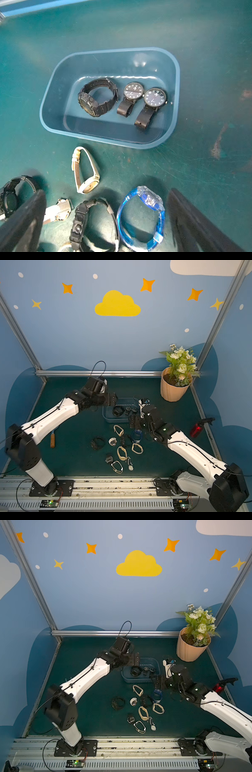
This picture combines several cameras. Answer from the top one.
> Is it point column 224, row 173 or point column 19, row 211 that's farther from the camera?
point column 224, row 173
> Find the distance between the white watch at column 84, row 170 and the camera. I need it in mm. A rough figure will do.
~273 mm
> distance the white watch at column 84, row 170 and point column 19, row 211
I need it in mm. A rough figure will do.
~212 mm
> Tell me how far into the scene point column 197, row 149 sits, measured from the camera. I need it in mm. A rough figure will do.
~257 mm
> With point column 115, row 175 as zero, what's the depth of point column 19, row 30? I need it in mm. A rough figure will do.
~215 mm
